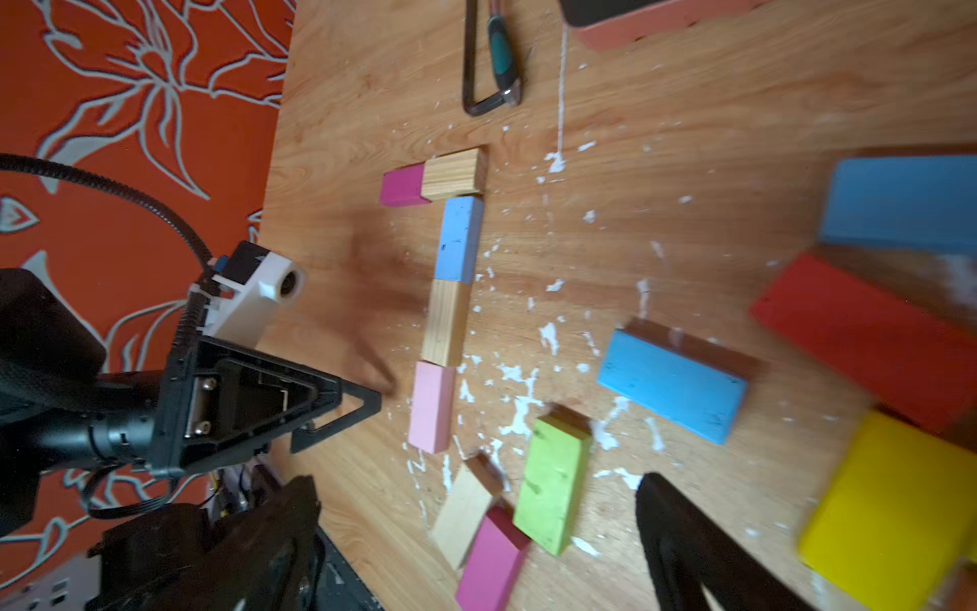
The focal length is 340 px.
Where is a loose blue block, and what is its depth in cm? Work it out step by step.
Pixel: (671, 391)
Endpoints: (658, 414), (682, 356)
Apparent size = sqrt((682 - 658)^2 + (414 - 356)^2) = 63 px
Physical size ≈ 2.8 cm
Depth = focal length * physical size / apparent size = 340 * 2.8 / 63 = 15.1 cm
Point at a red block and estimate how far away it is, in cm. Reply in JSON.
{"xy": [867, 327], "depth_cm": 12.2}
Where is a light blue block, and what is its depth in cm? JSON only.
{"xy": [459, 240], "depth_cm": 25.9}
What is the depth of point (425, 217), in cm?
31.2
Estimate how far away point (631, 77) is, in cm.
20.6
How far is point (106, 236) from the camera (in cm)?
49.3
